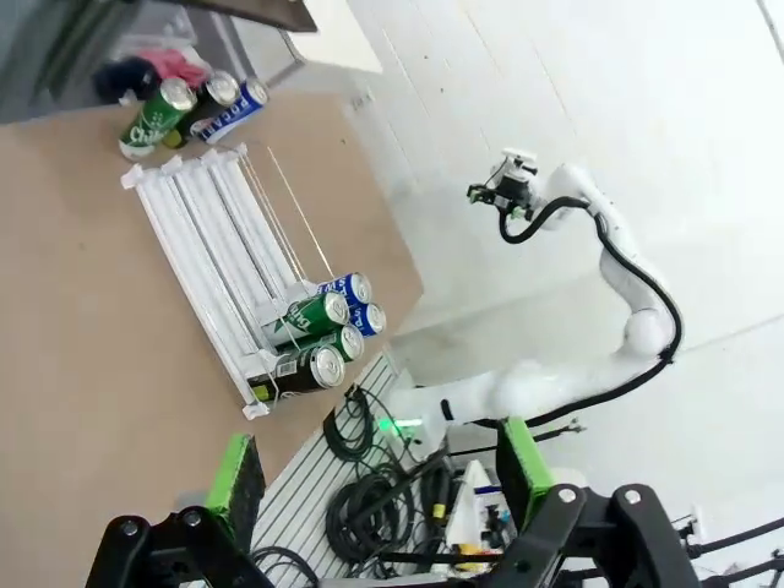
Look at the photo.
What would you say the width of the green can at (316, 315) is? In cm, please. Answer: ~4.8 cm
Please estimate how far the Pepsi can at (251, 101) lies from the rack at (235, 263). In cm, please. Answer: ~24.8 cm
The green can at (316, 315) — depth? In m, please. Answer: ~0.592 m
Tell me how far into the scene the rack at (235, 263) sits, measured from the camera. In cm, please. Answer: ~64.5 cm
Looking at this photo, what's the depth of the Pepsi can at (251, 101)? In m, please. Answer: ~0.594 m
